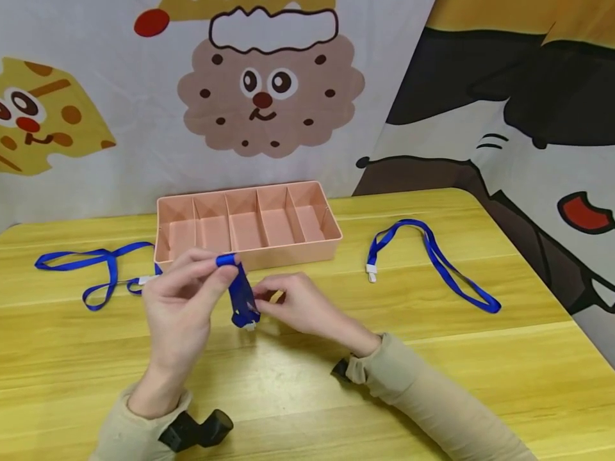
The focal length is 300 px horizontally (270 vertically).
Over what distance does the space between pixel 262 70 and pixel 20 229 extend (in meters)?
0.563

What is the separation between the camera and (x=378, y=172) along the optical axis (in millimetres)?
636

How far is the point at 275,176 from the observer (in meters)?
0.579

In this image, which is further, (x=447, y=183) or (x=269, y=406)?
(x=447, y=183)

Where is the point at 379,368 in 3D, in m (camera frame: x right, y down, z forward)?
(0.083, 0.179, 0.365)

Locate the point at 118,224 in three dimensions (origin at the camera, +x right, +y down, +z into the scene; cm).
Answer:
(-38.6, -1.3, 57.0)

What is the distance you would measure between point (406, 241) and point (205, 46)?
50.4cm

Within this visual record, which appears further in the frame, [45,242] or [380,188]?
[380,188]

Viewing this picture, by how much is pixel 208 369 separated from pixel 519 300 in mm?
535

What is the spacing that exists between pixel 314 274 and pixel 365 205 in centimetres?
23.8

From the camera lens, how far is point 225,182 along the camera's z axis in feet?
1.839

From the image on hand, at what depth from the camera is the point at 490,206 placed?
705mm

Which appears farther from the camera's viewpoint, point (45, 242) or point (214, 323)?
point (45, 242)

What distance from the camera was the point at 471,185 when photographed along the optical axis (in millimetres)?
742

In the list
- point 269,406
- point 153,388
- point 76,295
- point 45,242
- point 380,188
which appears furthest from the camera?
point 380,188

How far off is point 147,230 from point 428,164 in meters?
0.596

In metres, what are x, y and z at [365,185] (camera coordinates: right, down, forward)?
(0.121, -0.105, 0.662)

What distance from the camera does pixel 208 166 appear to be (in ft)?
1.685

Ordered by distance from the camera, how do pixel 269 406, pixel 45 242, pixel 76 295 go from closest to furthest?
pixel 269 406, pixel 76 295, pixel 45 242

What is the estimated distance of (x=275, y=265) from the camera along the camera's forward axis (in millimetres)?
528

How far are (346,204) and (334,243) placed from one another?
0.164m

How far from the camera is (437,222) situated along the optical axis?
0.676 metres

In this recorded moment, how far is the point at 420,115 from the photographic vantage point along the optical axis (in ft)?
1.696
